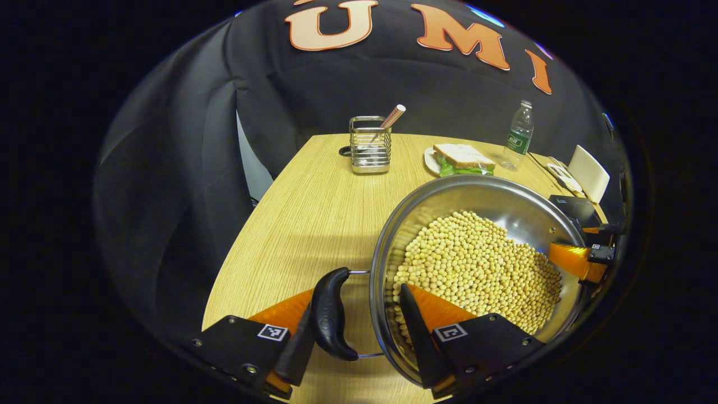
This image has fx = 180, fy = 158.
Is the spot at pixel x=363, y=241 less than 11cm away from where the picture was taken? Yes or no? no
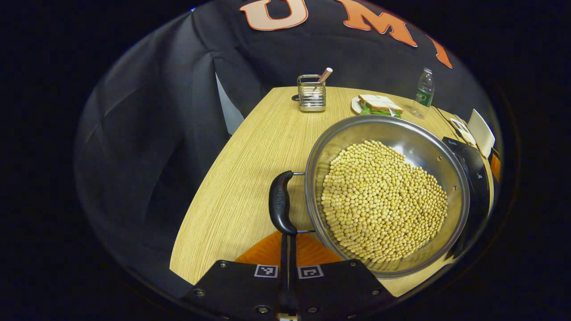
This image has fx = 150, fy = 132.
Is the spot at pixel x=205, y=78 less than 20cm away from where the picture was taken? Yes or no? no
